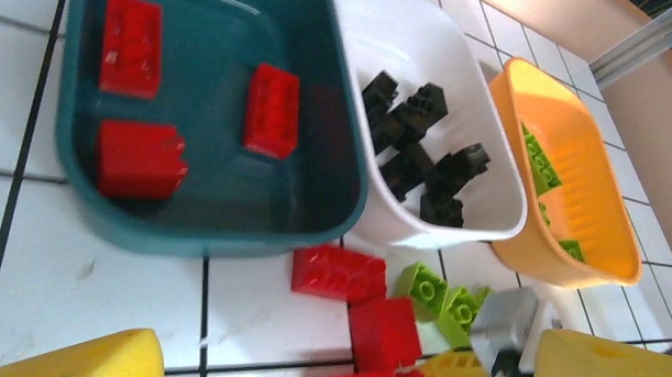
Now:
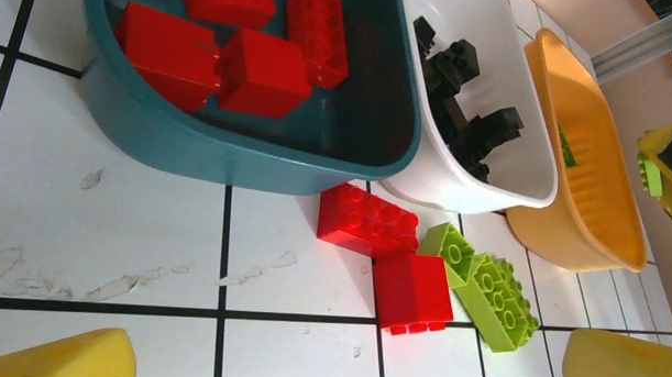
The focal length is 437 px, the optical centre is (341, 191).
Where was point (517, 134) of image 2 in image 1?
[484, 168]
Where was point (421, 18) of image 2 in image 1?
[382, 72]
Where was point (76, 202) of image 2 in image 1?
[74, 292]
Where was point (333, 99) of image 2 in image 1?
[300, 163]
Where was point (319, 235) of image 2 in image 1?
[293, 289]
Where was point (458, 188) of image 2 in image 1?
[418, 232]
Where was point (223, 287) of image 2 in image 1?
[204, 347]
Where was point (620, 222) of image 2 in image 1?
[614, 235]
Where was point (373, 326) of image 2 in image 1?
[350, 367]
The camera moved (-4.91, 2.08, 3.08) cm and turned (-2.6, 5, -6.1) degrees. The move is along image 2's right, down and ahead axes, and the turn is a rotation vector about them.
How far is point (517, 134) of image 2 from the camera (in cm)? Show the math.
Match in image 1: (484, 168)
Lens distortion: small
Corrected for the turn = (484, 168) rotated by (2.6, -5, 6.1) degrees = (446, 162)
Shift in x = 446 - 517 = -71 px
Pixels from centre = 446 - 341 = 105 px
Depth = (focal length · move right - pixels from centre · move ahead) / shift = (437 · (-4.91) - 105 · 3.08) / (-71) = (-2145.67 - 323.4) / (-71) = -2469.07 / (-71) = 34.8 cm
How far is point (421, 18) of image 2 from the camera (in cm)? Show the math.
Match in image 1: (382, 72)
Lens distortion: small
Corrected for the turn = (382, 72) rotated by (2.6, -5, 6.1) degrees = (358, 54)
Shift in x = 358 - 421 = -63 px
Pixels from centre = 358 - 341 = 17 px
Depth = (focal length · move right - pixels from centre · move ahead) / shift = (437 · (-4.91) - 17 · 3.08) / (-63) = (-2145.67 - 52.36) / (-63) = -2198.03 / (-63) = 34.9 cm
